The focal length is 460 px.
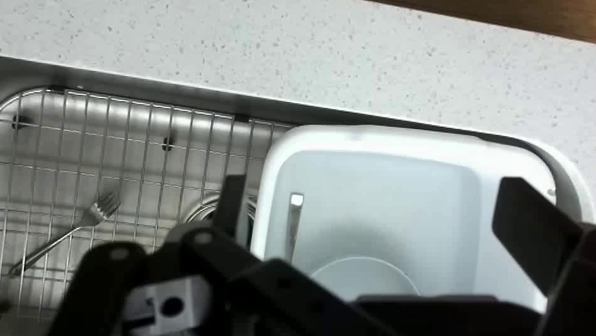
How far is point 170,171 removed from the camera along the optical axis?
2.050 ft

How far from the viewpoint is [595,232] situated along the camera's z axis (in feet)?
0.41

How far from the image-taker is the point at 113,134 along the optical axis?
0.60m

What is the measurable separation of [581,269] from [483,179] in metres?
0.51

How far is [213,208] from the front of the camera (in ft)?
2.11

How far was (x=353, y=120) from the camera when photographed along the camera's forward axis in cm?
47.1

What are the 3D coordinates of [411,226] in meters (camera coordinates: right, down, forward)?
(0.152, 0.078, 0.628)

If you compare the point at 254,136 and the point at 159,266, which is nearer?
the point at 159,266

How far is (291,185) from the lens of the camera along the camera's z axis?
0.61 m

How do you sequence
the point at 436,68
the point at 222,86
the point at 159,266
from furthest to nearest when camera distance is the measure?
1. the point at 436,68
2. the point at 222,86
3. the point at 159,266

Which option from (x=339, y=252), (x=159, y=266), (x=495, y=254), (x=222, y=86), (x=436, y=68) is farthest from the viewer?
(x=339, y=252)

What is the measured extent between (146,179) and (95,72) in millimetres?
248

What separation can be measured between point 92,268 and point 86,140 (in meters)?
0.55

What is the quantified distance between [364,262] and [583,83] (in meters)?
0.32

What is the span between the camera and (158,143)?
614mm

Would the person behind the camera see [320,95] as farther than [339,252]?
No

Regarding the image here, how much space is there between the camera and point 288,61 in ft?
1.33

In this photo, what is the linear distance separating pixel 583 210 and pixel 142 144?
514 mm

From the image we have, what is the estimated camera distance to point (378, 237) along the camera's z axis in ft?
2.06

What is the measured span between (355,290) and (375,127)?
0.26 meters

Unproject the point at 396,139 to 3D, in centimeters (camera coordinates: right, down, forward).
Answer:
(9.3, -2.7, 44.2)

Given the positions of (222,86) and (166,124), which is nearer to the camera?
(222,86)

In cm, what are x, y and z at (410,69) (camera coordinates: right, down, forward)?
(10.3, -9.0, 42.4)
